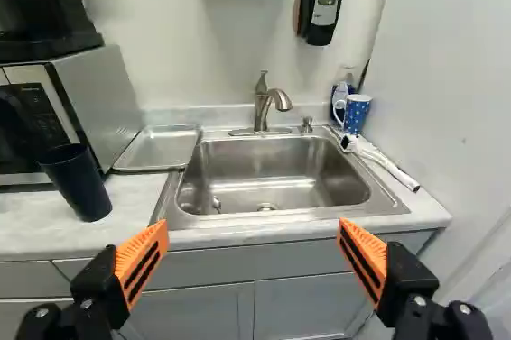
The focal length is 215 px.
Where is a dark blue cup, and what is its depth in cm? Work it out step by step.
Location: (77, 185)
Edges: (59, 146), (96, 220)
Size in the image = √((96 - 59)² + (220 - 146)²) = 83 px
Physical size ≈ 18.4 cm
Depth = focal length · physical size / size in the image = 215 · 18.4 / 83 = 47.7 cm
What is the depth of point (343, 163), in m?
0.749
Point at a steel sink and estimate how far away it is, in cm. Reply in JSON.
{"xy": [270, 171], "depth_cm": 93.8}
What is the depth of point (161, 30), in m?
0.757
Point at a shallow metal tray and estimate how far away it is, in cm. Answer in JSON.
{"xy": [160, 148], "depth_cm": 79.2}
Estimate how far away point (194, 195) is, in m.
0.714
